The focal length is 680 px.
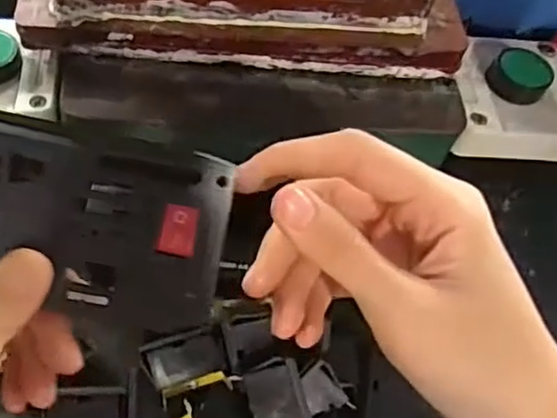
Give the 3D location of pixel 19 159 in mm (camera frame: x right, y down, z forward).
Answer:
(-74, -14, 184)

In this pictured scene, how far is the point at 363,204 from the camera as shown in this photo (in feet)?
0.800

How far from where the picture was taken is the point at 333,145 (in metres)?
0.224

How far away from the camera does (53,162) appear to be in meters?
0.187

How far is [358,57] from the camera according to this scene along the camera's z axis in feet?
1.095

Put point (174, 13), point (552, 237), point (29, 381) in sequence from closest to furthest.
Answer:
1. point (29, 381)
2. point (174, 13)
3. point (552, 237)

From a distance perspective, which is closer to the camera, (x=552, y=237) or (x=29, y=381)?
(x=29, y=381)

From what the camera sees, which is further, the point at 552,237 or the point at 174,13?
the point at 552,237

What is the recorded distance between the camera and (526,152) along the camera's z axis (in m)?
0.359

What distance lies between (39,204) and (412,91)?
0.212m

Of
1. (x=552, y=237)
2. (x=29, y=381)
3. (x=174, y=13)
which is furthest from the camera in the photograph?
(x=552, y=237)

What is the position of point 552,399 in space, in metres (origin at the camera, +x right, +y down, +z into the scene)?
(0.080, 0.056, 0.226)

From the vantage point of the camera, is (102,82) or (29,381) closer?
(29,381)

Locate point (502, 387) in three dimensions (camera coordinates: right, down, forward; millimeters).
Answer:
(65, 52, 220)

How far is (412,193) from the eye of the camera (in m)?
0.226

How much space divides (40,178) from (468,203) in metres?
0.133

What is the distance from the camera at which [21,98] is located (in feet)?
1.022

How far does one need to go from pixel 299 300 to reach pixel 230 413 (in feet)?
0.281

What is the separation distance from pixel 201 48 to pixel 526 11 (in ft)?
0.665

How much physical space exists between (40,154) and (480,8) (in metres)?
0.312

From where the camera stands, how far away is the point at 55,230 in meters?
0.192

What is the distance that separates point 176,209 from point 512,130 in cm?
21.0

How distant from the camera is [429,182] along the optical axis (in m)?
0.225
